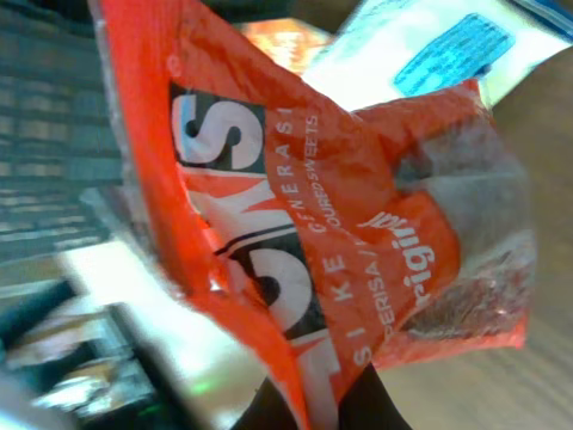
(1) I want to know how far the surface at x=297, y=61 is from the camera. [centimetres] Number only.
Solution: 28.4
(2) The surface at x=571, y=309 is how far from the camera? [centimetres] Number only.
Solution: 20.3
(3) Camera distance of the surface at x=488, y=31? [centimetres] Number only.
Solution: 19.9
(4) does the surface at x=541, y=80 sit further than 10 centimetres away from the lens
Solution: yes
